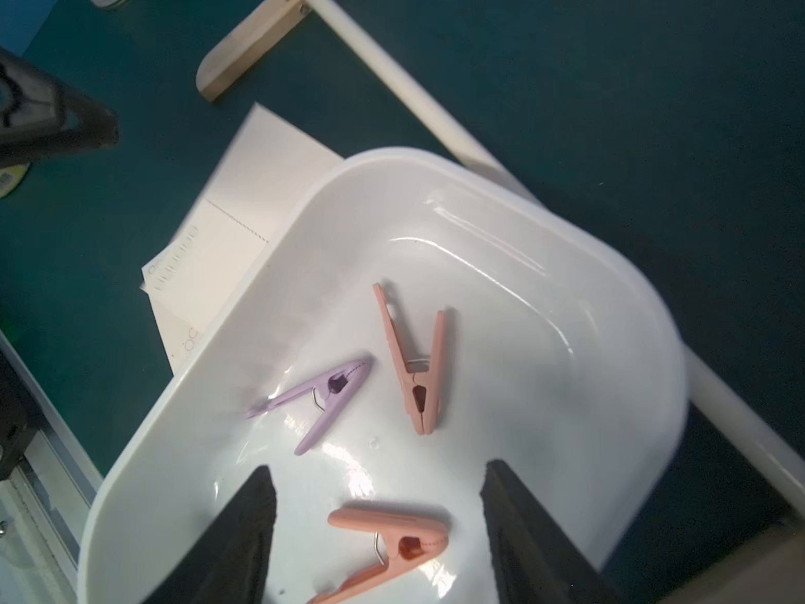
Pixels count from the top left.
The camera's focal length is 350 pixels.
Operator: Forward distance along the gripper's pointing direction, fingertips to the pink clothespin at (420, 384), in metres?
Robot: 0.084 m
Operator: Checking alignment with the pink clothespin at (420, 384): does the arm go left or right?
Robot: right
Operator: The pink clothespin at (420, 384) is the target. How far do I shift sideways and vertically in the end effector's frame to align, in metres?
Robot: 0.025 m right; 0.037 m down
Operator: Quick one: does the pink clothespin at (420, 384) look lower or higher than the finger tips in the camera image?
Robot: higher
